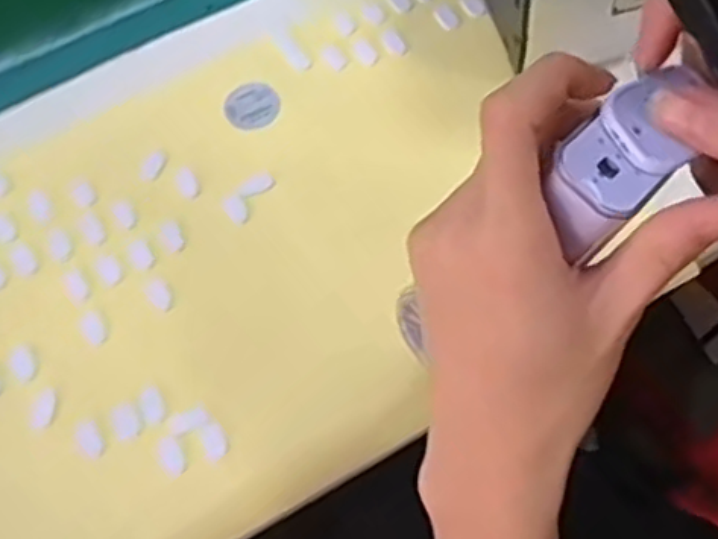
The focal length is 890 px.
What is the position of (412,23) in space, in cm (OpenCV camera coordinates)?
(3.0, -14.2, 49.6)

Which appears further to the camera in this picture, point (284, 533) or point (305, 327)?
point (284, 533)

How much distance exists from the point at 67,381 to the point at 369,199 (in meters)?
0.17

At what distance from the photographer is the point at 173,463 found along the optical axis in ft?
1.32

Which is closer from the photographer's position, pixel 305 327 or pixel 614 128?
pixel 614 128

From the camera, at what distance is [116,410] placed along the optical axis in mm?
414

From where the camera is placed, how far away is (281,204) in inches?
18.12

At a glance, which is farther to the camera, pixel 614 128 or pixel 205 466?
pixel 205 466

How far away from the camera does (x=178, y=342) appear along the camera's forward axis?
1.412 feet

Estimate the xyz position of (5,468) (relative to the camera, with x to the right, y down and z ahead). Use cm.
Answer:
(-15.4, 8.5, 41.0)

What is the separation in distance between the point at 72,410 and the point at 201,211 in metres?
0.11

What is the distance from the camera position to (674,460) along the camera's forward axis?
102.6 centimetres

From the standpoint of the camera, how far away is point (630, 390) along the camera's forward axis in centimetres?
101.8

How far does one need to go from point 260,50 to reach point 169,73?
0.05 meters

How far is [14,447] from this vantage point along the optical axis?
41.4 cm

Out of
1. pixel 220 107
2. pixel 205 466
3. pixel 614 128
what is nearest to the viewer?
pixel 614 128

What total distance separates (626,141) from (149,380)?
256 mm

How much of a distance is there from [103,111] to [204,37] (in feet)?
0.23

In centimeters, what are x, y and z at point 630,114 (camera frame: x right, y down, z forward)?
(8.0, -4.6, 25.5)

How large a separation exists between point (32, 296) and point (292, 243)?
127 mm

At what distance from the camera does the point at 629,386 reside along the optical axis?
1.02 m

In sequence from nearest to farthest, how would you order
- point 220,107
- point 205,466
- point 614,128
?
point 614,128 → point 205,466 → point 220,107

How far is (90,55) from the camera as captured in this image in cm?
51.8
